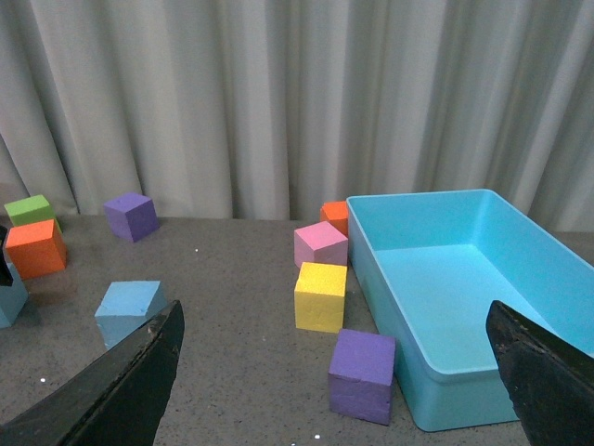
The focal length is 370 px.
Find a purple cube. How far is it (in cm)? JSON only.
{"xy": [362, 366], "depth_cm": 34.8}
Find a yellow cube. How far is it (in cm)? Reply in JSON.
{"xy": [320, 288], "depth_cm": 44.0}
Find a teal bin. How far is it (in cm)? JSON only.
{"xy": [436, 255], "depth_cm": 60.8}
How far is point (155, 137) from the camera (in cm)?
66.4
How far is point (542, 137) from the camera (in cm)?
60.8
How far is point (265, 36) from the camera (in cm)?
55.1
